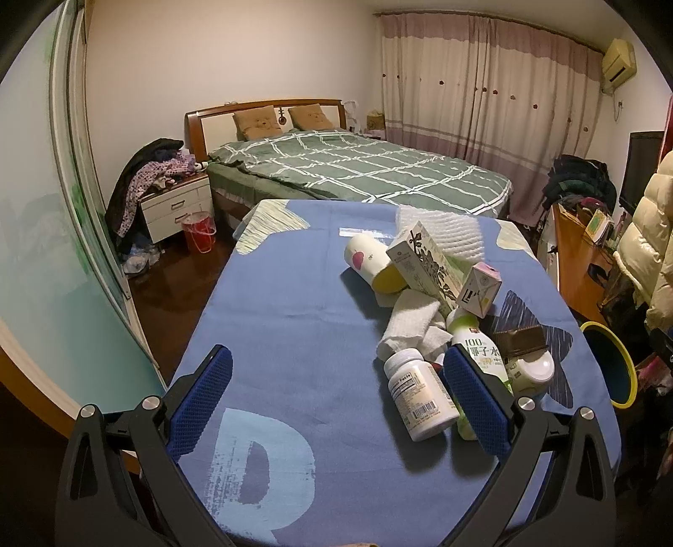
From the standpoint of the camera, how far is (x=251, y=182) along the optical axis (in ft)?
4.791

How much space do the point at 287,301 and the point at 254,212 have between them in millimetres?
278

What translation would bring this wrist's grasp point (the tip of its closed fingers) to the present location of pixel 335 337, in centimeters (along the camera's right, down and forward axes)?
(0.2, 3.4, 16.6)

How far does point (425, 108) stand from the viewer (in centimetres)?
259.7

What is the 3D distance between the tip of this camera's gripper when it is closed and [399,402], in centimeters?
12.2

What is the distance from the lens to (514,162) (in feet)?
7.034

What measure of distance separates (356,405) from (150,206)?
1922 mm

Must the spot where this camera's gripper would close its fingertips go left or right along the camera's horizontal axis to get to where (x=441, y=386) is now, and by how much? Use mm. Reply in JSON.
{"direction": "right", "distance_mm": 96}

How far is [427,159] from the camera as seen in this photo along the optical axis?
193.5 cm

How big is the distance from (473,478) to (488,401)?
184 millimetres

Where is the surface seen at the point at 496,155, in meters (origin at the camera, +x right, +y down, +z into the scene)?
(1.843, -1.386, 2.264)

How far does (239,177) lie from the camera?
1.541m

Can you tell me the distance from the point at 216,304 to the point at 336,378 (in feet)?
0.638

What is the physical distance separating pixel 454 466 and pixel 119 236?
217.3 centimetres

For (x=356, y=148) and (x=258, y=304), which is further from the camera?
(x=356, y=148)

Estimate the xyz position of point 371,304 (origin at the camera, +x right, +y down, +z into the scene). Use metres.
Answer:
(0.049, 0.035, 0.339)

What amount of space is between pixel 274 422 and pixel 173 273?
1.742 m

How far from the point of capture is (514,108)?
185.6 centimetres

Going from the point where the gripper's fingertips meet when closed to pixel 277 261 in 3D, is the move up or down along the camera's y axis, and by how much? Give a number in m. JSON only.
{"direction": "up", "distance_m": 0.061}

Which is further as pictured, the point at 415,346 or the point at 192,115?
the point at 192,115

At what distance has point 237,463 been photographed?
174 millimetres

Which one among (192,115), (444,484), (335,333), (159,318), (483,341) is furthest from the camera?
(192,115)

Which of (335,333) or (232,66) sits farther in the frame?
(232,66)

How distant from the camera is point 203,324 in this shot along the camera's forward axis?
30.1cm

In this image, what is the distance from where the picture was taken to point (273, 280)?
0.374 m

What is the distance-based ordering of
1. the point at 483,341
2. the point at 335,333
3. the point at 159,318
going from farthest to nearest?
1. the point at 159,318
2. the point at 335,333
3. the point at 483,341

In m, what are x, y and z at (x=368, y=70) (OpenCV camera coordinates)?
(0.472, -2.836, 2.678)
